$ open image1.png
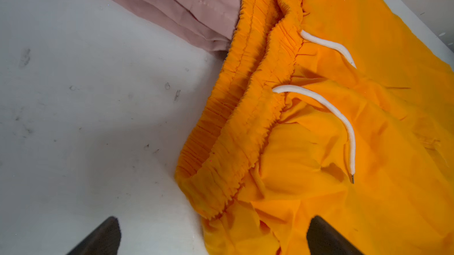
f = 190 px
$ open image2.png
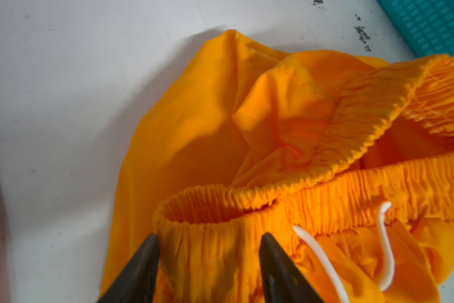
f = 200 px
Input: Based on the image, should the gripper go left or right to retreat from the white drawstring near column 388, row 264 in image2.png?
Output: left
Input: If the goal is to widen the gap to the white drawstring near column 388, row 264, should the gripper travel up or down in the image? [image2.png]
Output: up
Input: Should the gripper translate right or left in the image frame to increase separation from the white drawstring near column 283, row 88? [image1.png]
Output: left
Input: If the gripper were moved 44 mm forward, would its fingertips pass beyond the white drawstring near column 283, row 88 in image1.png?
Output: No
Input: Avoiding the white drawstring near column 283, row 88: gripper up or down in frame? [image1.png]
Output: down
